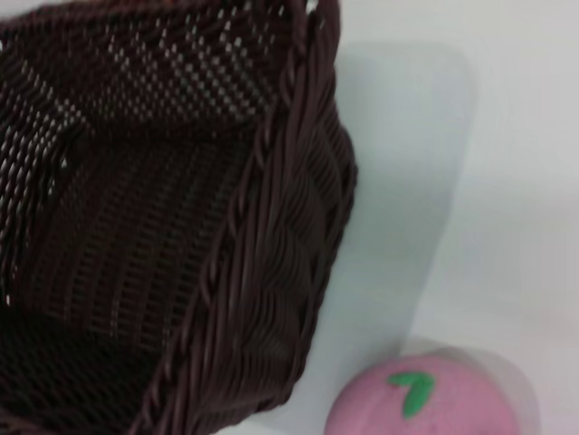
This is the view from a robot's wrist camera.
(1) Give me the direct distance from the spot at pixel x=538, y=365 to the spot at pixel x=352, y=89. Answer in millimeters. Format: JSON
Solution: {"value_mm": 191}
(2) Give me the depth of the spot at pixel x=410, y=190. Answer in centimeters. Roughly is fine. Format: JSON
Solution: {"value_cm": 31}
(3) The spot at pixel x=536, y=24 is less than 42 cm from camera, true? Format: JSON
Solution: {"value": true}
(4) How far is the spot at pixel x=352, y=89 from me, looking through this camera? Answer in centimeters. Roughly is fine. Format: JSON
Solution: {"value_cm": 35}
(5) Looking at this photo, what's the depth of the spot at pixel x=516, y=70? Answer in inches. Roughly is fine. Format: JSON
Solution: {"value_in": 12}
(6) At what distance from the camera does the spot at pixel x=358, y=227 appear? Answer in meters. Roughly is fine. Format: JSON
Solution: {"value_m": 0.32}
